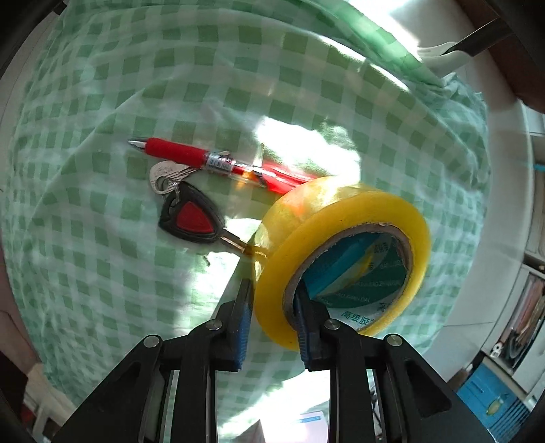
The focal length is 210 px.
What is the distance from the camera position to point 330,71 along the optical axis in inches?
3.55

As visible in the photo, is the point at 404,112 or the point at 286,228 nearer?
the point at 286,228

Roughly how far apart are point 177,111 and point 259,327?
0.447ft

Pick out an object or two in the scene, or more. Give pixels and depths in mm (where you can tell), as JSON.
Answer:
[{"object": "yellow tape roll", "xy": [344, 252], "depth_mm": 100}, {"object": "green checked cloth", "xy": [102, 102]}, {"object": "red pen", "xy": [218, 164], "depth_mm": 97}]

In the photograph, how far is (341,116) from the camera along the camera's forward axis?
101 mm

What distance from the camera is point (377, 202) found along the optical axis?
0.241ft

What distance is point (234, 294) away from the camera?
118 millimetres

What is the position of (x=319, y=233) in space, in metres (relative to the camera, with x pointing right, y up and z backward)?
(0.017, -0.001, -0.076)

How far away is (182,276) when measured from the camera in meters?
0.109

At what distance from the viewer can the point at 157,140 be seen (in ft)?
0.286

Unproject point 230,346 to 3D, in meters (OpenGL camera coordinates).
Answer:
(-0.015, -0.042, -0.067)

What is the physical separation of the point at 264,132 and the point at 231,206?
0.042m

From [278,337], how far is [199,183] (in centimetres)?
8.8

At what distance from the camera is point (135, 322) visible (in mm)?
111

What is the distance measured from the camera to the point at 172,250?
10.4cm

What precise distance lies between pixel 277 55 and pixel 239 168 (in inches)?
2.72
